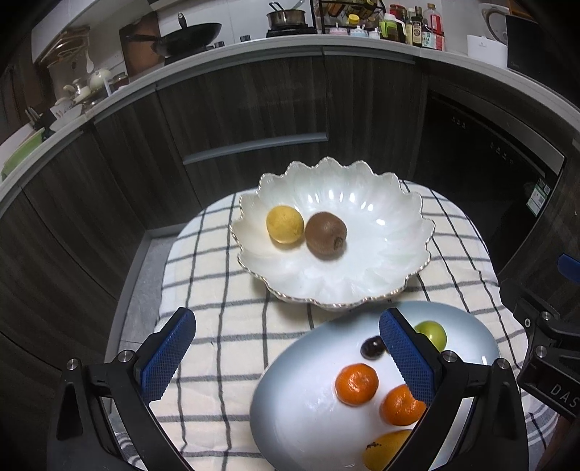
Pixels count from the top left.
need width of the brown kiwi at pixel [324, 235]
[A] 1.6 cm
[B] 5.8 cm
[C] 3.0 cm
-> B
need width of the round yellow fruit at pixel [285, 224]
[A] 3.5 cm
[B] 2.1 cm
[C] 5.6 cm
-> C
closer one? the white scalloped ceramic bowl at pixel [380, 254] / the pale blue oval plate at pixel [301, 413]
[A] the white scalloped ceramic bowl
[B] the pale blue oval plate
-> B
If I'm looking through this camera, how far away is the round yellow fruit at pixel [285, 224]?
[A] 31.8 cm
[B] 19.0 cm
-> A
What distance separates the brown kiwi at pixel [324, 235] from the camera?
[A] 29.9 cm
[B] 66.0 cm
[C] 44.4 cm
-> A
